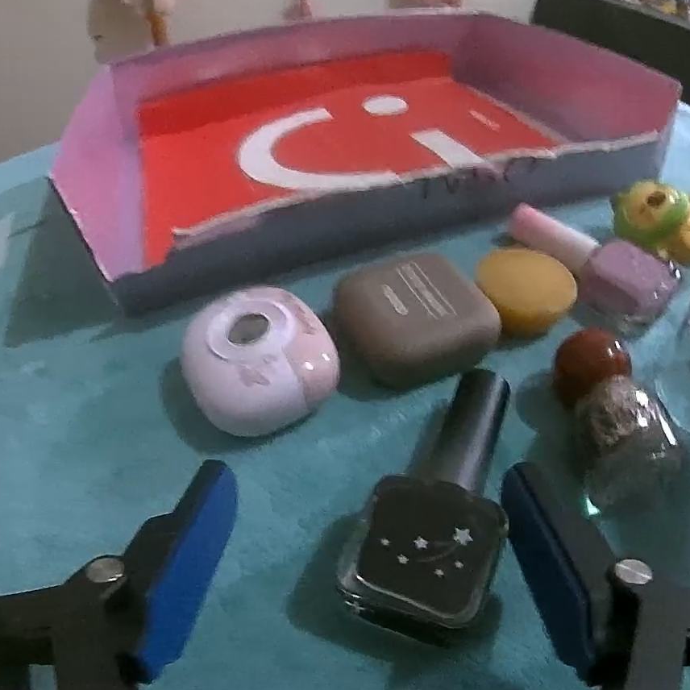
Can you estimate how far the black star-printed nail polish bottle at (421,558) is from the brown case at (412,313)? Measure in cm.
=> 8.0 cm
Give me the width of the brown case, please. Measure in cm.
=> 4.8 cm
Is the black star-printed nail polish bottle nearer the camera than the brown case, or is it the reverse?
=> the black star-printed nail polish bottle
